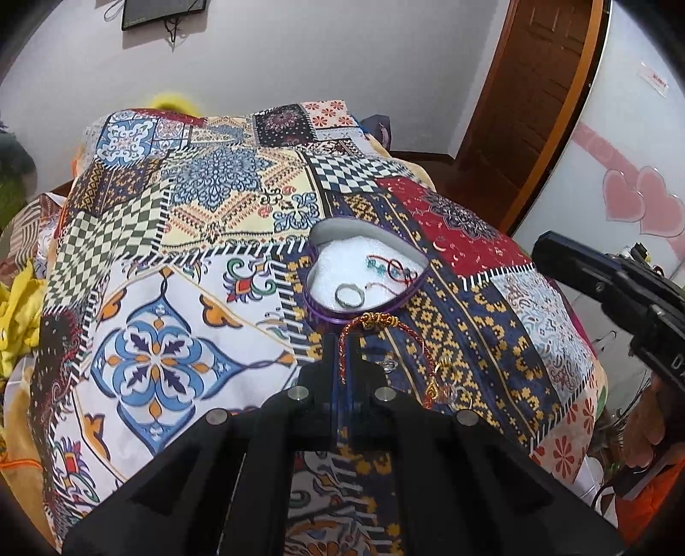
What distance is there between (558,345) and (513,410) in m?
0.098

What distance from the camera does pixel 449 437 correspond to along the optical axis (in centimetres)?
6.0

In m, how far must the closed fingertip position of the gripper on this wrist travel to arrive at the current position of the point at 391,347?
0.065

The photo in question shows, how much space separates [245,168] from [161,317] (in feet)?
0.655

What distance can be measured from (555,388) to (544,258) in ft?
0.517

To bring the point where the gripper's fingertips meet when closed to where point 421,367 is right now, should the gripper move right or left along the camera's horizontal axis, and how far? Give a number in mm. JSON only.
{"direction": "right", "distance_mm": 56}

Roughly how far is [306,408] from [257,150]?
0.339 meters

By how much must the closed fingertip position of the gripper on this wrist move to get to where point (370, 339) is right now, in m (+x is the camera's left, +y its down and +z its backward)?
(-0.020, 0.011, -0.056)

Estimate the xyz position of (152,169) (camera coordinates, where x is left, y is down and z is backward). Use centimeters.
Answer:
(31.9, -17.8, -32.8)

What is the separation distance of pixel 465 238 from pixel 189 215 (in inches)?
11.65

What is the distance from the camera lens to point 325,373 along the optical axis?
0.297ft

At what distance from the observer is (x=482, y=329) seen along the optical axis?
0.193 metres

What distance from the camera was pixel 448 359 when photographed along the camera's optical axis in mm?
178

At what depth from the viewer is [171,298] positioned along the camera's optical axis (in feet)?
0.552

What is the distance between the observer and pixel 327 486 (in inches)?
4.09

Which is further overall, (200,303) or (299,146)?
(299,146)

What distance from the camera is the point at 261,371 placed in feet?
0.518

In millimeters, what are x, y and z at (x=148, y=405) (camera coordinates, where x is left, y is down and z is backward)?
(106, 71, -101)

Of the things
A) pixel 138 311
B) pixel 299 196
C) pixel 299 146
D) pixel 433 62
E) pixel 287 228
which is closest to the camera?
pixel 138 311

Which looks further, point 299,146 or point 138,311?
point 299,146

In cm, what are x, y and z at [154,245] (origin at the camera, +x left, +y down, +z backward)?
(17.4, -2.8, -19.6)

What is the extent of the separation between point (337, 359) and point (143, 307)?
0.147 m

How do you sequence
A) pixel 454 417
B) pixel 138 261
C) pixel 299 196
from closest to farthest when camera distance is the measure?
1. pixel 454 417
2. pixel 138 261
3. pixel 299 196

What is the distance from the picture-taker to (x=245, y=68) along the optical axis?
904mm

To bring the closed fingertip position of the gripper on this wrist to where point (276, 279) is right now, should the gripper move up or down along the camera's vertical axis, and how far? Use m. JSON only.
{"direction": "up", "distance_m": 0.032}

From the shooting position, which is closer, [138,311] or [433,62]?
[138,311]

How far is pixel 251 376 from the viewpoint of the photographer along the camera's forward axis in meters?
0.153
